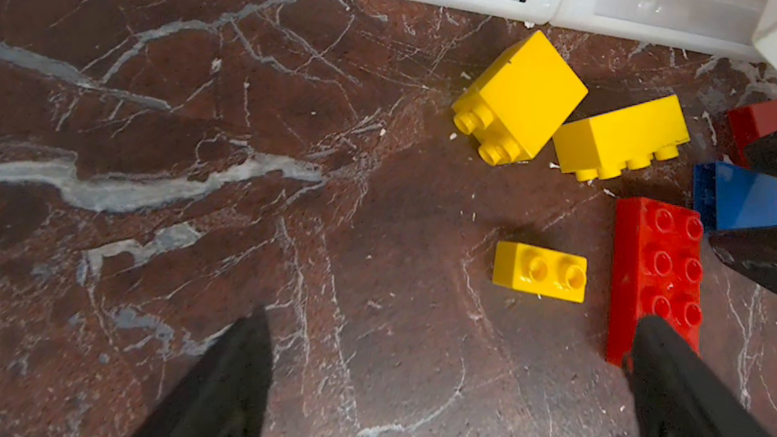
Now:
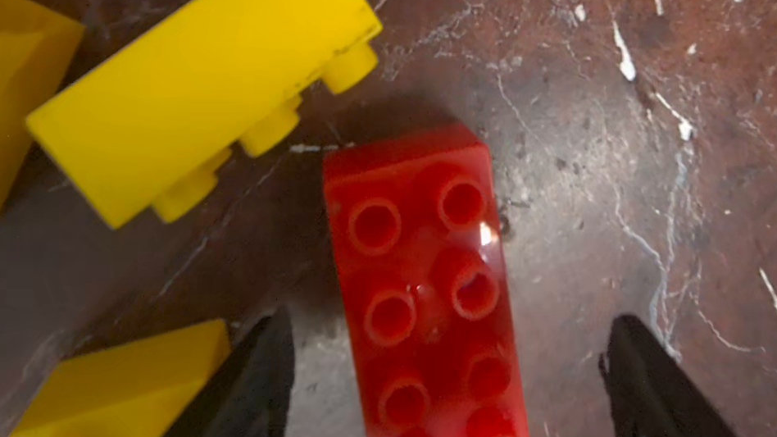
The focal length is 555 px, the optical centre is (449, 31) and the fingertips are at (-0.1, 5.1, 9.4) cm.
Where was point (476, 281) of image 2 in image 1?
[695, 266]
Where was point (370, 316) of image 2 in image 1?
[655, 258]
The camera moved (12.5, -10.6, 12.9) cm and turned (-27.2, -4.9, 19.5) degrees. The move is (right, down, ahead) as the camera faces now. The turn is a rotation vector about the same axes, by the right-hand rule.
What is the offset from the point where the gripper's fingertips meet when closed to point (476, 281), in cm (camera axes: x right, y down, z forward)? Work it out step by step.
In image 1: (695, 266)
Lens distortion: small
Corrected for the turn = (695, 266) rotated by (27.2, 4.9, -19.5) degrees = (762, -103)
Parallax in y = -103 − 281 = -384 px
Pixels from centre = -103 − 31 = -134 px
Depth = (focal length × move down − pixels from centre × move ahead) / parallax = (555 × (-10.6) − (-134) × 12.9) / (-384) = (-5883 − (-1728.6)) / (-384) = -4154.4 / (-384) = 10.8 cm
Right of the camera ≈ 0.5 cm
Down from the camera ≈ 4.6 cm
Offset = (right, down, depth) − fingertips = (0.5, 4.6, 10.8) − (-0.1, 5.1, 9.4) = (0.6, -0.5, 1.4) cm
Between the fingers? maybe
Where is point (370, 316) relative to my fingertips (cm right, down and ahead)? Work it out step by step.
In image 1: (655, 258)
Lens distortion: small
Corrected for the turn = (655, 258) rotated by (27.2, 4.9, -19.5) degrees = (720, -97)
Parallax in y = -97 − 316 = -413 px
Pixels from centre = -97 − 31 = -128 px
Depth = (focal length × move down − pixels from centre × move ahead) / parallax = (555 × (-10.6) − (-128) × 12.9) / (-413) = (-5883 − (-1651.2)) / (-413) = -4231.8 / (-413) = 10.2 cm
Right of the camera ≈ -1.5 cm
Down from the camera ≈ 4.9 cm
Offset = (right, down, depth) − fingertips = (-1.5, 4.9, 10.2) − (-0.1, 5.1, 9.4) = (-1.4, -0.2, 0.8) cm
Between the fingers? maybe
